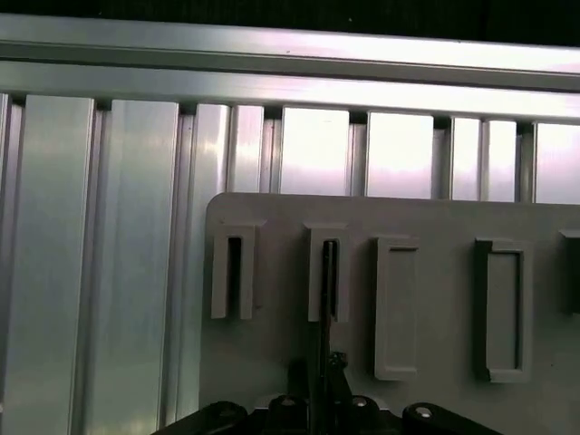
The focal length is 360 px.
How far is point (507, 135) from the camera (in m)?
0.167
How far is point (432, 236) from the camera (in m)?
0.159
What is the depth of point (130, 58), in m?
0.164
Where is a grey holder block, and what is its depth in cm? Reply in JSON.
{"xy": [504, 263], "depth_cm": 15.0}
